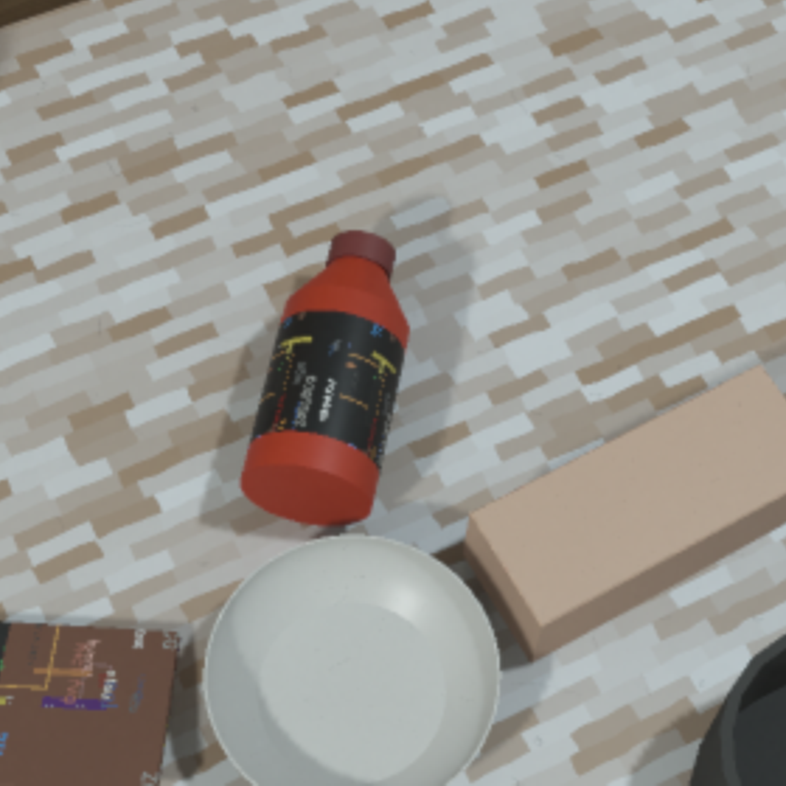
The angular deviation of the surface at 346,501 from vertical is 0 degrees.
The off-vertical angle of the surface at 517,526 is 90 degrees.
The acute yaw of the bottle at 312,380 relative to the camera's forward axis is 6 degrees.
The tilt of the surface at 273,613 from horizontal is 38 degrees.
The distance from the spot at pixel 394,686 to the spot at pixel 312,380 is 12.9 cm.
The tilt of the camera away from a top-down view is 28 degrees.
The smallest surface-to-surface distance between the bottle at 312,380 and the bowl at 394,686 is 1.3 cm.
